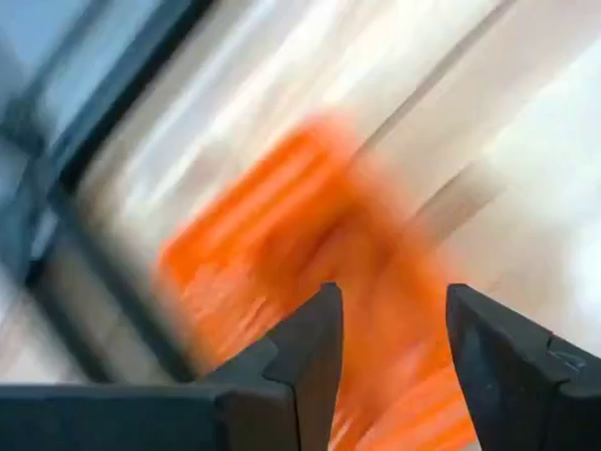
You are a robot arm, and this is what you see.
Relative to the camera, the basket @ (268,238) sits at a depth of 24.4 cm.
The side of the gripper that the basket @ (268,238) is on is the left.
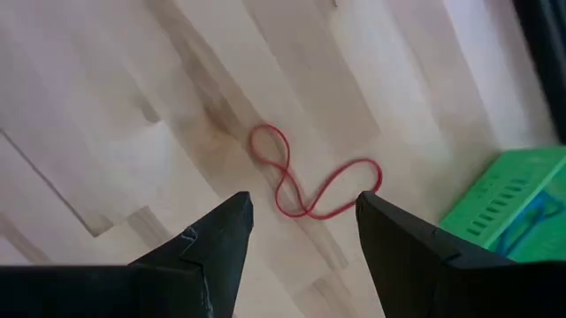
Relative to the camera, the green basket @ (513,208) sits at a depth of 19.5 cm.
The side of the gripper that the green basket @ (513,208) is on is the right.
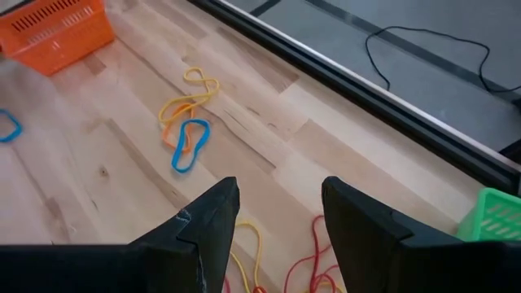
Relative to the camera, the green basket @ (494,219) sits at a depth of 22.5 cm.
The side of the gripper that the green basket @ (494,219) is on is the right.
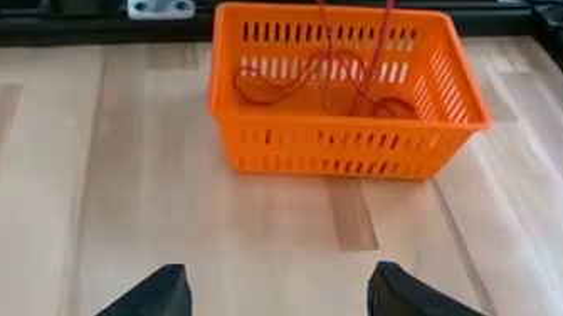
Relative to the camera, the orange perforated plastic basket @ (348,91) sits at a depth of 38.8 cm.
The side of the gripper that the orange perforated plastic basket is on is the right.
